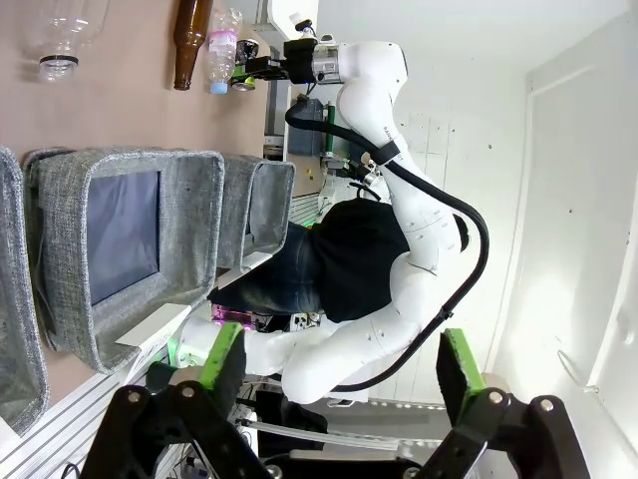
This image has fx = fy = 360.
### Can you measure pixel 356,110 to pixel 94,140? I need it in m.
0.421 m

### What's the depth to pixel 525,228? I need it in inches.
133.0 in

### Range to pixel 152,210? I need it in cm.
50.6 cm

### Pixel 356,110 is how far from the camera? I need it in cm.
59.6 cm

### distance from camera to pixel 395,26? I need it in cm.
300.9 cm

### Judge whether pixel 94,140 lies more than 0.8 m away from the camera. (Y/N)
N

